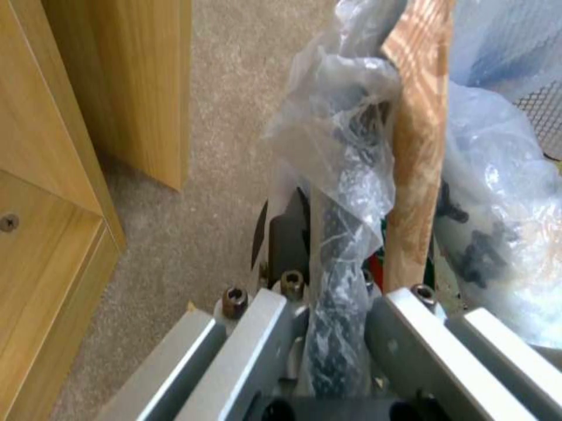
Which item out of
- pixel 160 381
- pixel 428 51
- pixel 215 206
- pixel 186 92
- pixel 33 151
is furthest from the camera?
pixel 215 206

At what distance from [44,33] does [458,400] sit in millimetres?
222

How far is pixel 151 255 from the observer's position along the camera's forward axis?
39.8 cm

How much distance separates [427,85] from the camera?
89mm

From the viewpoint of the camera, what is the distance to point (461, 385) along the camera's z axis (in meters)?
0.07

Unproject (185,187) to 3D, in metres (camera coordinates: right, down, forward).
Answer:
(-0.149, -0.030, 0.450)

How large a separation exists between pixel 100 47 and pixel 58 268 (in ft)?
0.54

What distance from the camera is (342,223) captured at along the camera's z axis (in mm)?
96

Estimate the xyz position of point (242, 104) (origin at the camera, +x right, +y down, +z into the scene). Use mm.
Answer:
(-72, -155, 541)

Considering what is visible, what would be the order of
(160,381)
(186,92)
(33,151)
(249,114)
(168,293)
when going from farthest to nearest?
1. (249,114)
2. (168,293)
3. (186,92)
4. (33,151)
5. (160,381)

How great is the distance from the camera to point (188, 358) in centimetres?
7.4

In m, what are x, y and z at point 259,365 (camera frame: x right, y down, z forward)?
(-0.005, 0.031, 0.076)

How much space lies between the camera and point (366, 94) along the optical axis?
0.09 metres

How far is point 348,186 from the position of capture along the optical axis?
9.6cm

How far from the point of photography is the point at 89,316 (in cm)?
33.6

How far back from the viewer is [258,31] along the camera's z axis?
24.45 inches

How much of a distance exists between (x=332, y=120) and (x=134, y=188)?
0.39 metres

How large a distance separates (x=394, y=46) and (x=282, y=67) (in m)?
0.55

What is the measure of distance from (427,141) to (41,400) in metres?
0.37

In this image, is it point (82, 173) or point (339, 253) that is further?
point (82, 173)

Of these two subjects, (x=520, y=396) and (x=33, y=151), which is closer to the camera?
(x=520, y=396)

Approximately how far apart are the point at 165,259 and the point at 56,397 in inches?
6.38

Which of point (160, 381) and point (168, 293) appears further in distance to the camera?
point (168, 293)
